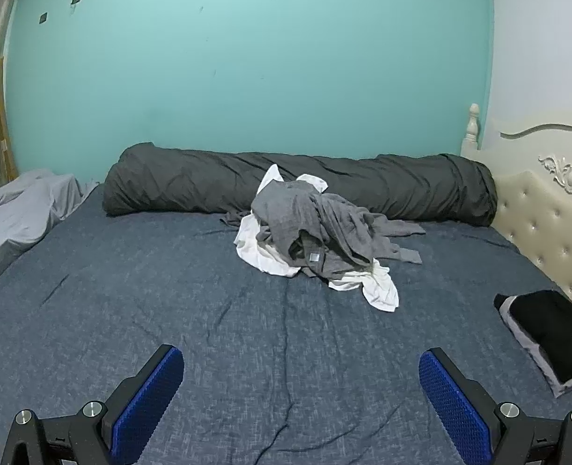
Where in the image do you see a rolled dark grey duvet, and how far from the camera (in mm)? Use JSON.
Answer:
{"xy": [362, 183], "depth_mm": 1054}

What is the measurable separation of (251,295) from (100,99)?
1146 millimetres

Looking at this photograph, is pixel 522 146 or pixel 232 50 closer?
pixel 522 146

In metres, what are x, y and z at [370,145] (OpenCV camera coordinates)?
(0.374, -0.399, 1.247)

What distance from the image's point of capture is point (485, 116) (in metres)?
1.067

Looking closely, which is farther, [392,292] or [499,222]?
[499,222]

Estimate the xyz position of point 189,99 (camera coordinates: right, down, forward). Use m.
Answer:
(-0.413, -0.580, 1.119)

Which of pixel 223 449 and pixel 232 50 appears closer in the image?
pixel 223 449

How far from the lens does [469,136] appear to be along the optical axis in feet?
3.697

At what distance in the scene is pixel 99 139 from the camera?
3.702 feet

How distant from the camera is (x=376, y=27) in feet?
3.201

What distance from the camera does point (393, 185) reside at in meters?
1.067

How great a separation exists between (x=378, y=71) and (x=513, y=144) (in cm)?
63.9

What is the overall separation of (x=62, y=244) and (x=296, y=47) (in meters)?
1.204

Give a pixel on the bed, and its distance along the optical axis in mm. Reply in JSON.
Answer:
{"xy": [253, 364], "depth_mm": 541}

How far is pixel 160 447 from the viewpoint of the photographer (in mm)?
351

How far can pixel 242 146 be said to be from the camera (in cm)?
123.2

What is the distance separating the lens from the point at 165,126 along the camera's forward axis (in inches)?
45.59

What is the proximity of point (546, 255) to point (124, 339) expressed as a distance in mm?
1378
